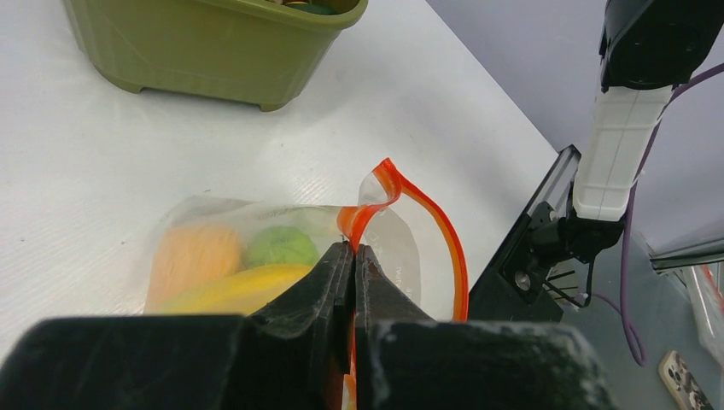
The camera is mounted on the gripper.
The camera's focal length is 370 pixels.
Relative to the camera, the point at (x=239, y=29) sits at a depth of thirteen inches.
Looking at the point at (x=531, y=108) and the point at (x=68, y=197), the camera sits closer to the point at (x=68, y=197).
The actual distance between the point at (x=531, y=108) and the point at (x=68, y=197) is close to thirty-one inches.
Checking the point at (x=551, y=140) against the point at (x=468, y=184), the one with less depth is the point at (x=468, y=184).
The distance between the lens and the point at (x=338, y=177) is nineteen inches.
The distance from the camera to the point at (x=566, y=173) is twenty-eight inches.
